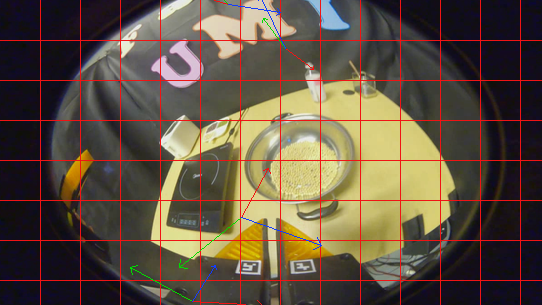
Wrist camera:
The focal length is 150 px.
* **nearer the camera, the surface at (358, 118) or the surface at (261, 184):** The surface at (261, 184).
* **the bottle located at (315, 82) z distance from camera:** 49.9cm.
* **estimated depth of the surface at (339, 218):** 27.4cm.
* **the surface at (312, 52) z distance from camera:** 51.7cm.
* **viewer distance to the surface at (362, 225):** 23.8cm.
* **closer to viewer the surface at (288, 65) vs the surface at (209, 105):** The surface at (288, 65).
